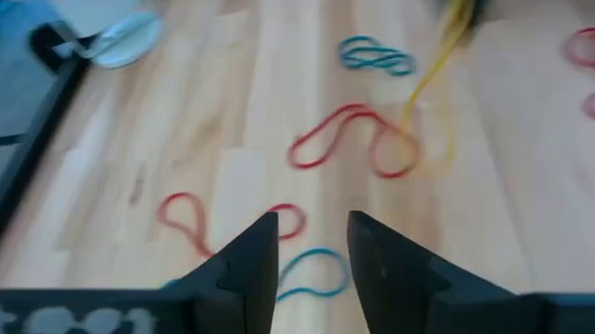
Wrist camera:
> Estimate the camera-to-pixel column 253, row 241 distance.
approximately 81 millimetres
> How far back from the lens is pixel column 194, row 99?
approximately 363 millimetres
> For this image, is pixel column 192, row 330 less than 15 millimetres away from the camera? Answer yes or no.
no
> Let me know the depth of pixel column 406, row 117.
approximately 285 millimetres
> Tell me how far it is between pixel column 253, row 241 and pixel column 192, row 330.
approximately 46 millimetres
